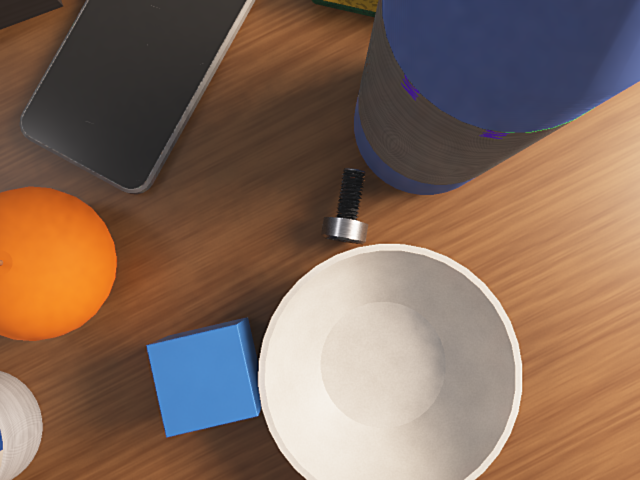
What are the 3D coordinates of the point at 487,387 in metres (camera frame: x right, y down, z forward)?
(0.081, 0.071, 0.301)

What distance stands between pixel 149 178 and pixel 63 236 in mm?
64

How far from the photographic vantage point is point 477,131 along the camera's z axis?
0.181m

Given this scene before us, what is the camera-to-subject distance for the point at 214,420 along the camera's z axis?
0.918 feet

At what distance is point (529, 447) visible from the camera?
32.1 centimetres

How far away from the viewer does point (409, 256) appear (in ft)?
0.960

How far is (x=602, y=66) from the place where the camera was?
132 millimetres

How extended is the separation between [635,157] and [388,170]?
13.7cm

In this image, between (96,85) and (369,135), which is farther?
(96,85)

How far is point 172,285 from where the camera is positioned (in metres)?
0.325

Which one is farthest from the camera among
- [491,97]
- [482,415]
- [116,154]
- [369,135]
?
[116,154]

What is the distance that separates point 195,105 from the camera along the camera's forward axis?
1.068ft

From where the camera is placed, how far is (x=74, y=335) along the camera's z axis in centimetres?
32.3

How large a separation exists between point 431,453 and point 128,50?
254 millimetres

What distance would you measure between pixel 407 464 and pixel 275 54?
219 millimetres

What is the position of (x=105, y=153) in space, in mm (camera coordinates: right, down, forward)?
(-110, -44, 319)

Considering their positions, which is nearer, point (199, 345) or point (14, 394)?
point (199, 345)

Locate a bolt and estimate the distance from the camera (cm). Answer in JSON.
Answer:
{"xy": [347, 211], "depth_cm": 31.0}
